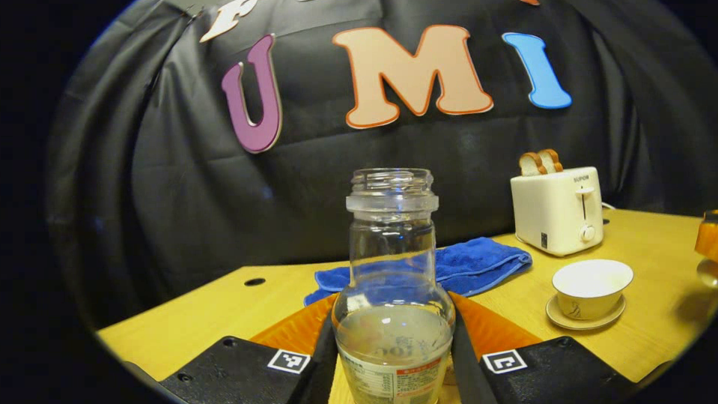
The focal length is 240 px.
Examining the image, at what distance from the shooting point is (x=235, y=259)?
62.1 centimetres

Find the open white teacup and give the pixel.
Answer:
(591,285)

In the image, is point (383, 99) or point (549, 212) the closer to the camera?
point (549, 212)

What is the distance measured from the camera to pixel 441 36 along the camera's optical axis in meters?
0.466

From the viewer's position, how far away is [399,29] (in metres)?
0.481

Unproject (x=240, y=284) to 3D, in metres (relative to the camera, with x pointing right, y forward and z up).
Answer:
(-0.285, 0.486, -0.219)

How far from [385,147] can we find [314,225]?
280 millimetres

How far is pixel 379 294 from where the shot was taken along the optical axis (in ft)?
0.328

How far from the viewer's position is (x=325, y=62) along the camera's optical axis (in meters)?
0.520

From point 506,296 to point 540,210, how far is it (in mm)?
209

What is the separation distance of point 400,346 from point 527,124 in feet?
2.061

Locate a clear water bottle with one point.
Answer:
(393, 310)

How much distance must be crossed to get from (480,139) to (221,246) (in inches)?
30.56

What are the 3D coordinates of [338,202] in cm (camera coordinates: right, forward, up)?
(-4.9, 57.6, 0.0)

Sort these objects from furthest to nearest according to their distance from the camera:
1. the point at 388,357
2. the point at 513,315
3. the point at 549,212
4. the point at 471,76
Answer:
the point at 471,76 > the point at 549,212 > the point at 513,315 > the point at 388,357

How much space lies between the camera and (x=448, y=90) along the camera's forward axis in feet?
1.593

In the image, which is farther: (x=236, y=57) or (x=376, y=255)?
(x=236, y=57)

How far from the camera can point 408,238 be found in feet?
0.314

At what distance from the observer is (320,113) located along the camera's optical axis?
0.543 m
